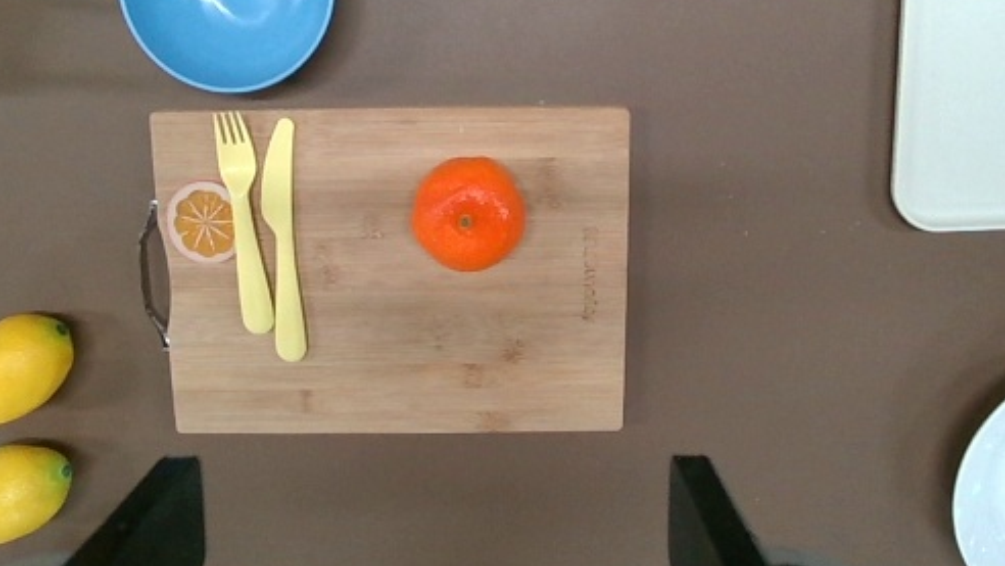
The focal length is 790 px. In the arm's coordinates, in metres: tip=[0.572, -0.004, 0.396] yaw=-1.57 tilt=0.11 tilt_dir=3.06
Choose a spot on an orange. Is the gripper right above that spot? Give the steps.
Orange: pixel (470, 211)
Where the gripper would land: (477, 162)
Error right in the image: about -0.004 m
Error up in the image: about -0.026 m
Image right, in the arm's axes = (cos(yaw), sin(yaw)) = (cos(-1.57), sin(-1.57)) = (0.001, -1.000)
Image up, in the arm's axes = (-sin(yaw), cos(yaw)) = (1.000, 0.001)
Move = error right * image right + error up * image up = -0.004 * (0.001, -1.000) + (-0.026) * (1.000, 0.001) = (-0.026, 0.004) m
New position = tip + move = (0.572, -0.004) + (-0.026, 0.004) = (0.546, 0.000) m
Distance to move = sqrt((-0.026)^2 + 0.004^2) = 0.026 m
Lined up (within 0.02 m)? 0.026 >= 0.02, so no
